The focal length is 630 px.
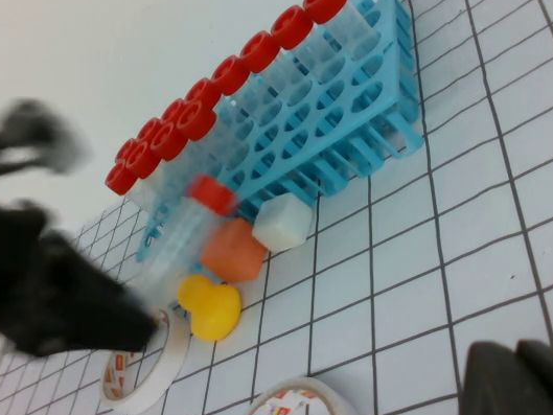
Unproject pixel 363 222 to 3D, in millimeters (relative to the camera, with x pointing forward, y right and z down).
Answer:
(448, 61, 10)

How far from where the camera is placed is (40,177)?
0.86 m

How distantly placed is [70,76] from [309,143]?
398mm

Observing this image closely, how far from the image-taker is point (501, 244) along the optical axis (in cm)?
35.8

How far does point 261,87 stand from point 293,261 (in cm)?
14.3

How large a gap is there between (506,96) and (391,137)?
0.08 m

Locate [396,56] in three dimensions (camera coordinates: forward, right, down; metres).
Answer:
(0.438, 0.082, -0.103)

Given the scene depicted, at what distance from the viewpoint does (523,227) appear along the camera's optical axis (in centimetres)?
35.5

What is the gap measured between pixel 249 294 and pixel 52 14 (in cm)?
39.6

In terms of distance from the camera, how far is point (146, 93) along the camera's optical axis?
736 mm

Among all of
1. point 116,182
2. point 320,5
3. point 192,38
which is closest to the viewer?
point 320,5

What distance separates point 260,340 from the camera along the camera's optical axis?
1.468ft

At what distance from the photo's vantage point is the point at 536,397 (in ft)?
0.30

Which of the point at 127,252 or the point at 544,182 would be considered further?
the point at 127,252

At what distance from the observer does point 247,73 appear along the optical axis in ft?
1.64

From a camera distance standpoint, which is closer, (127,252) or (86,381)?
(86,381)

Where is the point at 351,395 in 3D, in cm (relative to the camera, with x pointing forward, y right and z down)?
(36.2, 4.3, 10.7)

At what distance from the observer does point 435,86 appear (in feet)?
1.59

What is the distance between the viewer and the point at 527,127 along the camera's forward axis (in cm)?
39.7

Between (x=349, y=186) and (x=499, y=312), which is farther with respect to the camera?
(x=349, y=186)

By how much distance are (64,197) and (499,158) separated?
650 millimetres

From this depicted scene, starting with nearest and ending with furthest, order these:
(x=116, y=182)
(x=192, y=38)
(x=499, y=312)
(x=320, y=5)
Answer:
(x=499, y=312)
(x=320, y=5)
(x=116, y=182)
(x=192, y=38)

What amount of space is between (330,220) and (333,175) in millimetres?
34
